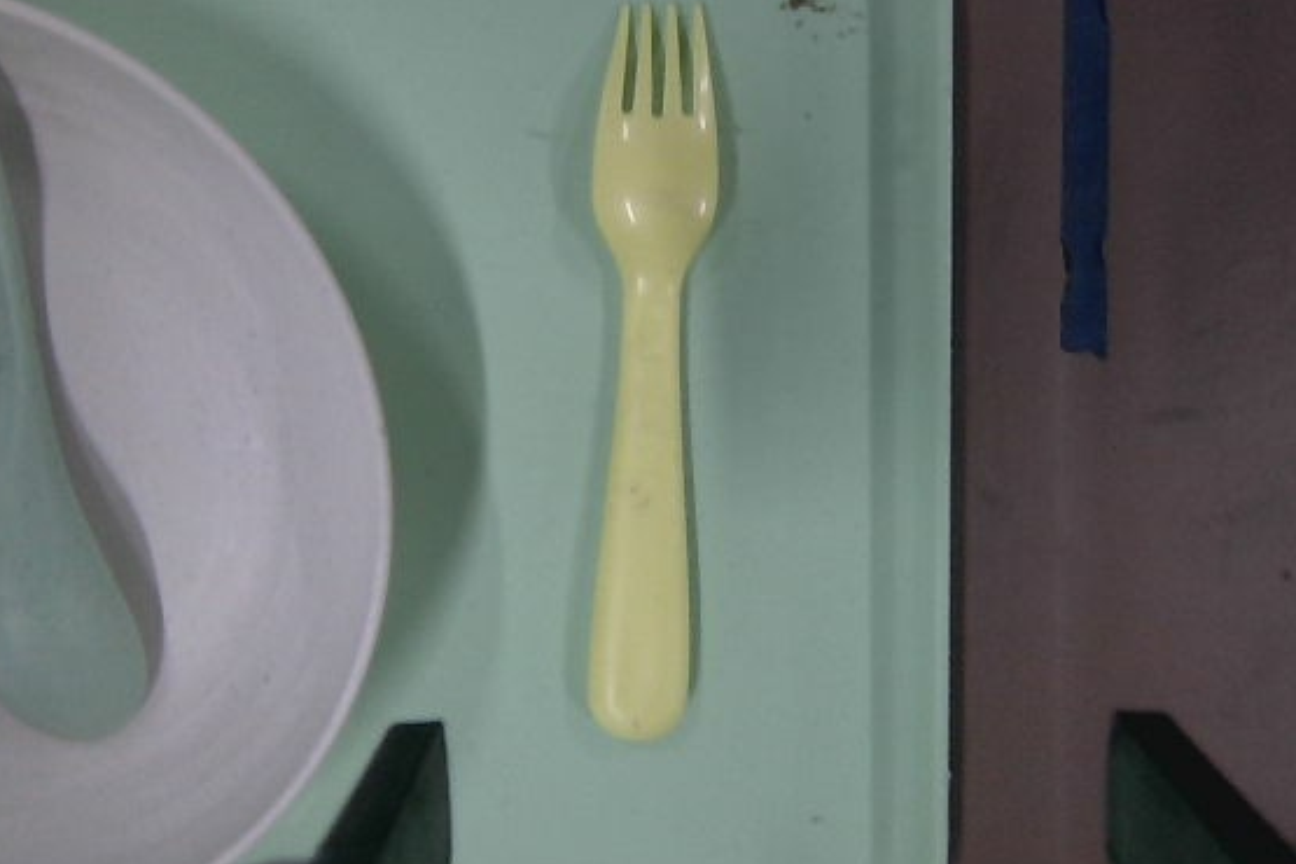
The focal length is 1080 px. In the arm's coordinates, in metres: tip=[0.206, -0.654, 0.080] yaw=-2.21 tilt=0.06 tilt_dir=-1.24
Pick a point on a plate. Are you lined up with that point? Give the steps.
Plate: at (220, 447)
Spot straight below the gripper: (736, 595)
Error right in the picture: about -0.109 m
Error up in the picture: about 0.037 m
Picture right, in the arm's axes = (cos(yaw), sin(yaw)) = (cos(-2.21), sin(-2.21)) = (-0.597, -0.803)
Picture up, in the arm's axes = (-sin(yaw), cos(yaw)) = (0.803, -0.597)
Move = error right * picture right + error up * picture up = -0.109 * (-0.597, -0.803) + 0.037 * (0.803, -0.597) = (0.095, 0.065) m
Target = tip + move = (0.206, -0.654) + (0.095, 0.065) = (0.301, -0.589) m
Distance to move = sqrt(0.095^2 + 0.065^2) = 0.115 m
Lined up (within 0.02 m)? 0.115 >= 0.02, so no
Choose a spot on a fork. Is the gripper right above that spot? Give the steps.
Fork: at (655, 421)
Spot straight below the gripper: (736, 595)
Error right in the picture: about -0.017 m
Error up in the picture: about 0.040 m
Picture right, in the arm's axes = (cos(yaw), sin(yaw)) = (cos(-2.21), sin(-2.21)) = (-0.597, -0.803)
Picture up, in the arm's axes = (-sin(yaw), cos(yaw)) = (0.803, -0.597)
Move = error right * picture right + error up * picture up = -0.017 * (-0.597, -0.803) + 0.040 * (0.803, -0.597) = (0.042, -0.010) m
Target = tip + move = (0.206, -0.654) + (0.042, -0.010) = (0.248, -0.664) m
Distance to move = sqrt(0.042^2 + (-0.010)^2) = 0.043 m
Lined up (within 0.02 m)? 0.043 >= 0.02, so no
